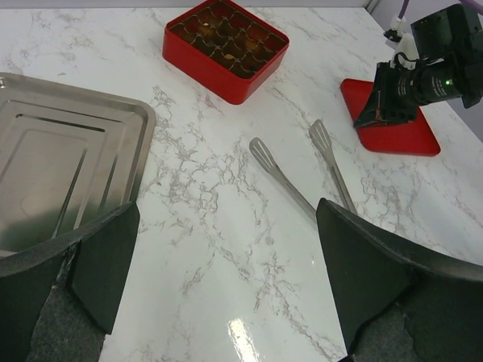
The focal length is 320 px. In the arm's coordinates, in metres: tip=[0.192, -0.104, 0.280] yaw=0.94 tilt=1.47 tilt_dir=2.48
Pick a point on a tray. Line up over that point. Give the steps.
Tray: at (57, 151)
Where the gripper would land: (173, 310)
Error right in the picture ~ -0.178 m
Error up in the picture ~ 0.197 m
Picture right, in the arm's axes = (cos(yaw), sin(yaw)) = (cos(0.94), sin(0.94)) = (0.590, 0.808)
Picture up, in the arm's axes = (-sin(yaw), cos(yaw)) = (-0.808, 0.590)
Move = error right * picture right + error up * picture up = -0.178 * (0.590, 0.808) + 0.197 * (-0.808, 0.590) = (-0.264, -0.028) m
New position = tip + move = (0.192, -0.104) + (-0.264, -0.028) = (-0.072, -0.132) m
Length of the move = sqrt((-0.264)**2 + (-0.028)**2) = 0.265 m
Lined up before the move (within 0.02 m)? 0.265 >= 0.02, so no
